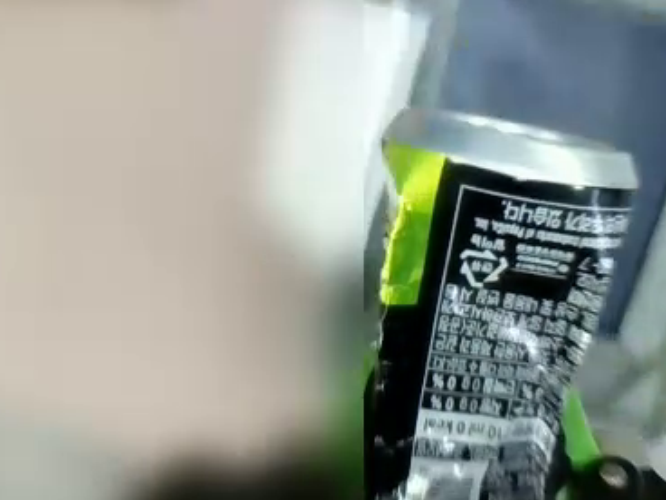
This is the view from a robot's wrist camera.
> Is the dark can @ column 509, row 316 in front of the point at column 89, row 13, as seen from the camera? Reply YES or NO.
YES
